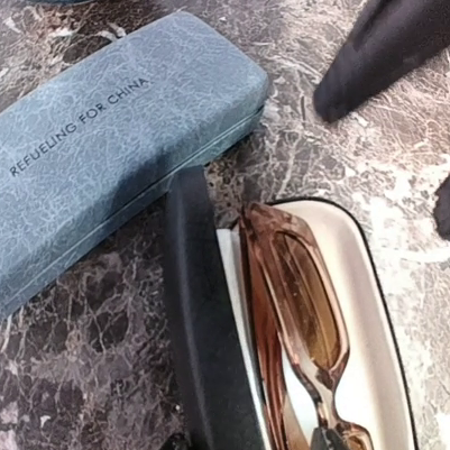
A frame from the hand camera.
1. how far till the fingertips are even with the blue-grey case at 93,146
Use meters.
0.074 meters
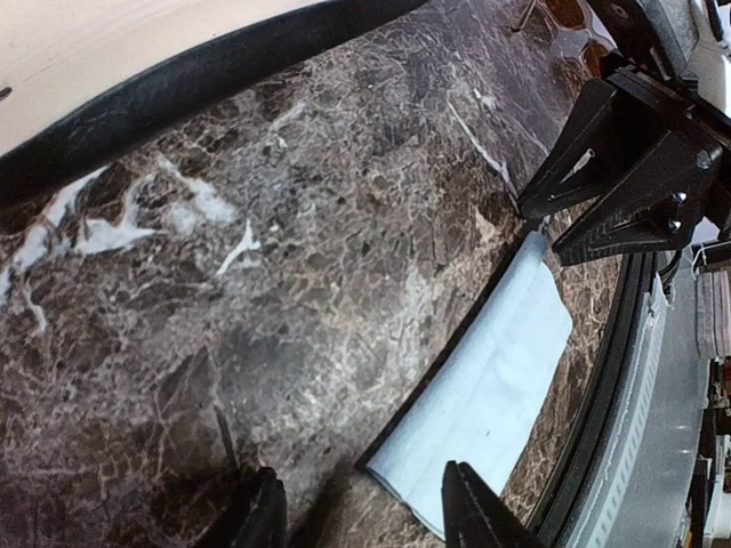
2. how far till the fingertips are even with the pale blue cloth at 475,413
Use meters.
0.044 meters
